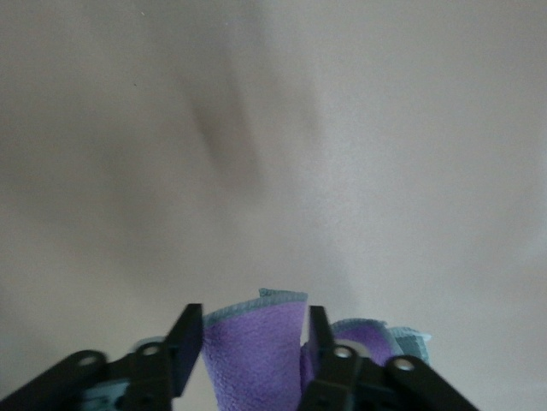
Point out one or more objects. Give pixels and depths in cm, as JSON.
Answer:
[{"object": "towel", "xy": [256, 360], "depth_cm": 13.9}]

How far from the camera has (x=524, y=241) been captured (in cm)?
39.5

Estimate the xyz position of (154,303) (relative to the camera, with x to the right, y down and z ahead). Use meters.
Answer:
(-0.151, 0.117, 0.409)

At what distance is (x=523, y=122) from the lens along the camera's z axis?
33.0 centimetres

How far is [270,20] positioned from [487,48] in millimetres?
198

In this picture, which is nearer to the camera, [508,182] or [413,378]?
[413,378]

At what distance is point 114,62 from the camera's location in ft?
0.962

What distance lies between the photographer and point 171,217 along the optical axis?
1.190ft

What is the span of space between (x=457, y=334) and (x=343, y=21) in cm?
42.7

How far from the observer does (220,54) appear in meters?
0.293

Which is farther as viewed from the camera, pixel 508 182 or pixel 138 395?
pixel 508 182

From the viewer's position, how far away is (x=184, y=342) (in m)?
0.127

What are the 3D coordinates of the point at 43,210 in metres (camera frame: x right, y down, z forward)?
(-0.251, 0.001, 0.354)

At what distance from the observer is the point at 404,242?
0.389 m

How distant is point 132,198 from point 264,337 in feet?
0.872

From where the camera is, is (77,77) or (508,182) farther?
(508,182)

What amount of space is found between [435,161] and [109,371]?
34.1 cm

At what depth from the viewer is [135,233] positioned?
1.214 ft
